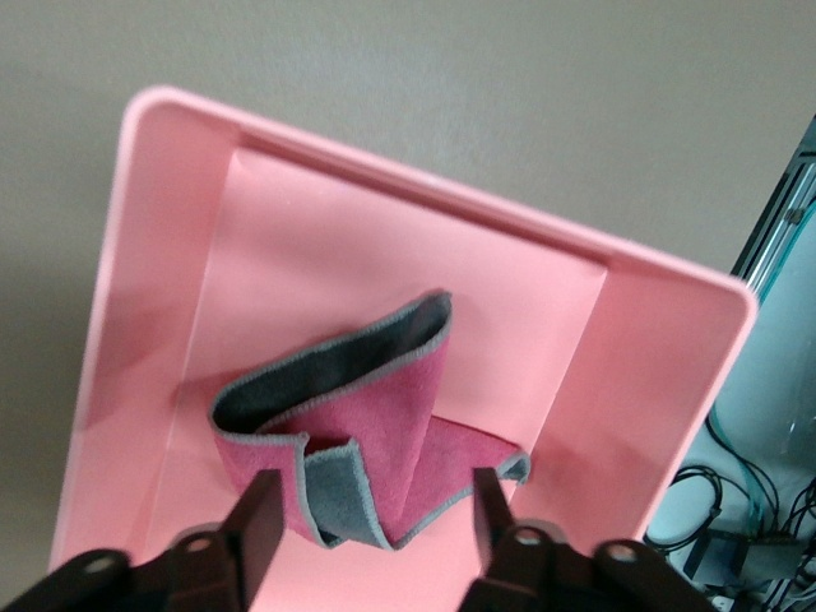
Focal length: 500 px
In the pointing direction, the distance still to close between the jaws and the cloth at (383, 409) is 10.8 centimeters.
